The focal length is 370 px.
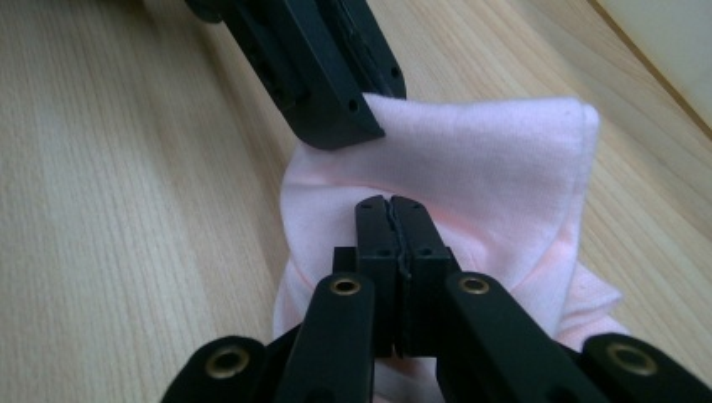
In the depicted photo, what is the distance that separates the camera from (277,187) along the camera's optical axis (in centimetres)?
12.3

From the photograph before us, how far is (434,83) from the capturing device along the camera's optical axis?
0.499ft

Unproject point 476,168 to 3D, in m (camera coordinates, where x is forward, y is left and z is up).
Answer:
(0.086, -0.028, 0.008)

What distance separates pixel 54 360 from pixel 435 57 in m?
0.167

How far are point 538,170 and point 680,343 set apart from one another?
0.090 m

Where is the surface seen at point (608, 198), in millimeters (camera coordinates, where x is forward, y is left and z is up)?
(137, -96, 1)

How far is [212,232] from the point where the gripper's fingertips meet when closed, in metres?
0.054

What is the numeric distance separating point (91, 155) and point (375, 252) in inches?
4.23

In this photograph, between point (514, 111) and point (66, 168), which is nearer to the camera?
point (514, 111)

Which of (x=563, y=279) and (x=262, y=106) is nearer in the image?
(x=563, y=279)

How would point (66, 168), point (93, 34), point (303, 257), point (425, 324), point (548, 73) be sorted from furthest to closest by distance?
point (548, 73) → point (93, 34) → point (66, 168) → point (303, 257) → point (425, 324)

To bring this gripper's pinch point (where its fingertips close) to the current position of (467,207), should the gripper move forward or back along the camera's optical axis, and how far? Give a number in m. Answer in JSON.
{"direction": "back", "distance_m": 0.020}

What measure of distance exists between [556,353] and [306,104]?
71mm

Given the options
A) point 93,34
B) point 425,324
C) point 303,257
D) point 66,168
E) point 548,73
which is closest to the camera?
point 425,324

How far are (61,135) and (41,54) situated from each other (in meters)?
0.039

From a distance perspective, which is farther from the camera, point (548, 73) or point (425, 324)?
point (548, 73)

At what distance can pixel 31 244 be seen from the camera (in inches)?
4.20

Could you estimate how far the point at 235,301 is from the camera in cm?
10.7

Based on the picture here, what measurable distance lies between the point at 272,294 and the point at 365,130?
57mm

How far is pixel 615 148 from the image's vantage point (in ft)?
0.488

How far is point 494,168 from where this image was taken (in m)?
0.085

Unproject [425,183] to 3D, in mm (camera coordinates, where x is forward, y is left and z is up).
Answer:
(93, -18, 4)

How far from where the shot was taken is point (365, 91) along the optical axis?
91mm

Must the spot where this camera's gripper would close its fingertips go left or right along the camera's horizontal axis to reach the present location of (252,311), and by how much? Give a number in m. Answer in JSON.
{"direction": "left", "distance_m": 0.039}

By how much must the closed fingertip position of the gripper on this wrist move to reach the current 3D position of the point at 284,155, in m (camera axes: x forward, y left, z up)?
(0.017, 0.034, 0.023)

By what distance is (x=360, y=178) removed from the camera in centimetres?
9.7

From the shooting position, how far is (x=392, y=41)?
160 mm
